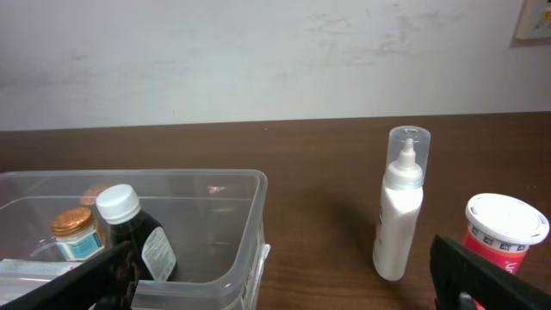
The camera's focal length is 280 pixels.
Q1. Should the operator aim the camera further left or right to push the container @ <77, 232> out of the frame sooner? Return JSON.
A1. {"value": "right"}

Q2. A hand sweeping in sideways from the right side of the frame would come level with which one first, the translucent white bottle @ <408, 137> or the dark bottle @ <136, 228>? Return JSON.
A2. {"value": "the translucent white bottle"}

Q3. Tap the dark bottle @ <136, 228> on its right side, camera view. Does the dark bottle @ <136, 228> end up closer or farther, relative to the translucent white bottle @ <408, 137>? Return JSON.
A3. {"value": "farther"}

Q4. Suppose the container @ <77, 232> gets nudged to the left in the picture; would it end up more centred? Return JSON.
A4. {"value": "no"}

